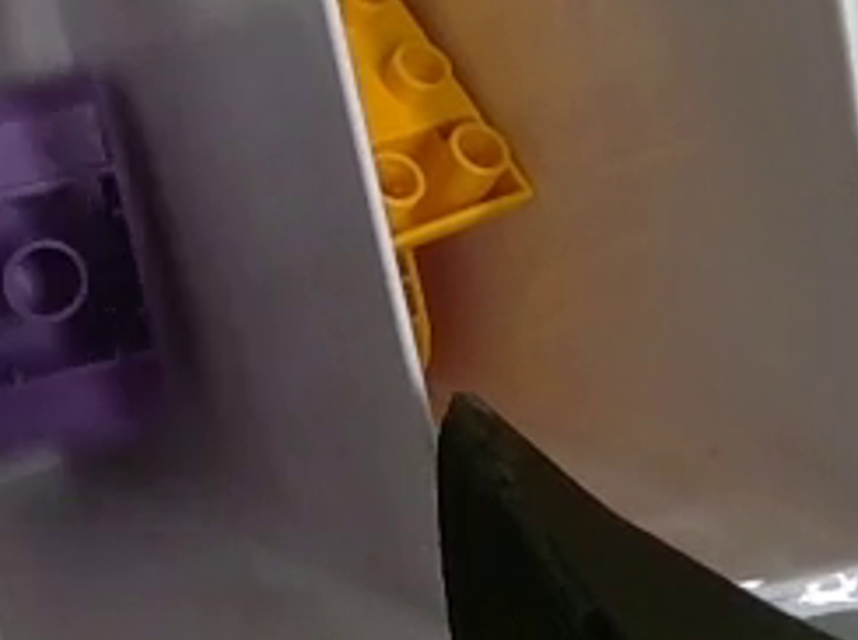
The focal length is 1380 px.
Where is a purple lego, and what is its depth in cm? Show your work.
Location: (19, 166)
Opposite edges: (6, 89), (77, 449)
Apparent span = √((77 - 6)² + (449 - 89)²) = 367 px
True span ≈ 5.6 cm
Depth = focal length · true span / apparent span = 1380 · 5.6 / 367 = 21.1 cm
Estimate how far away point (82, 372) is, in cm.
20.6
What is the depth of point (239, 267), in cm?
18.6
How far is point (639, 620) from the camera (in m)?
0.09
